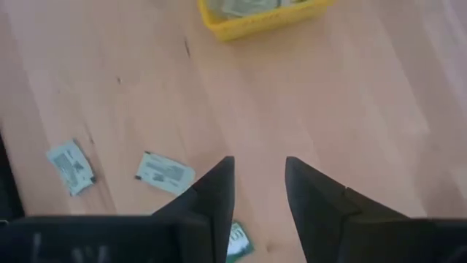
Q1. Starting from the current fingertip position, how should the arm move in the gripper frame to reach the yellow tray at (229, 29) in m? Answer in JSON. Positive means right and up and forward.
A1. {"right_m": -0.015, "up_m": 0.068, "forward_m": 0.161}

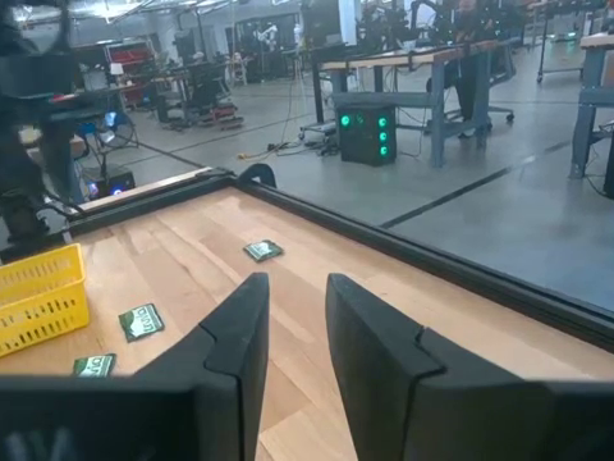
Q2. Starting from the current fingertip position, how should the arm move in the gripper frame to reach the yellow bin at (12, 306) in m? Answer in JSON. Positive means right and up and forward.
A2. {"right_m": -0.246, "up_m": -0.151, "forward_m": 0.245}

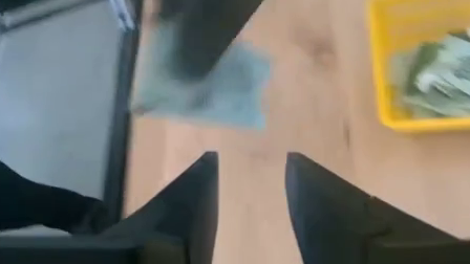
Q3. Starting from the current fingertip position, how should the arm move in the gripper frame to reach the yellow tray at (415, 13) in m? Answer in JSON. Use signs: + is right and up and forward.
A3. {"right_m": 0.150, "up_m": 0.038, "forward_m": 0.191}

